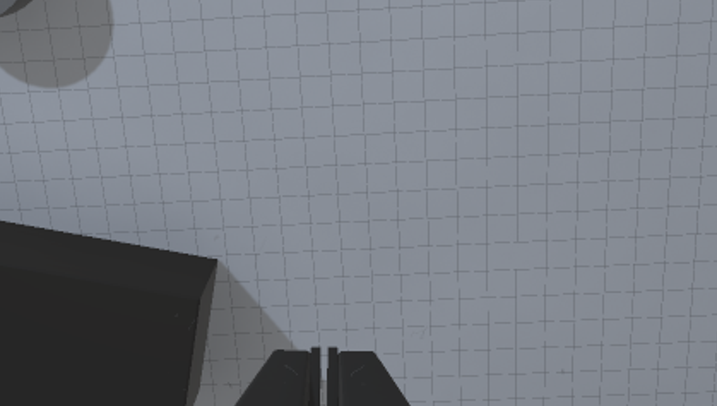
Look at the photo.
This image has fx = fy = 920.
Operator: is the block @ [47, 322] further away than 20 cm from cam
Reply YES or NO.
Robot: YES
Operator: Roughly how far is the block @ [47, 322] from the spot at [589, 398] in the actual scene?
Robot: It comes to 20.8 cm.
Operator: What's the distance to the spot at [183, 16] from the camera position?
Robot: 32.3 cm.
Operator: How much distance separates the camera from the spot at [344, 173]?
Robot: That's 33.8 cm.
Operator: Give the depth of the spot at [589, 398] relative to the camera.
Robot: Roughly 36.3 cm from the viewpoint.
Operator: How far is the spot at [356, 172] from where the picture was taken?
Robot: It's about 33.8 cm away.
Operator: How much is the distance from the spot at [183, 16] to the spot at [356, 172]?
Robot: It's about 8.2 cm.
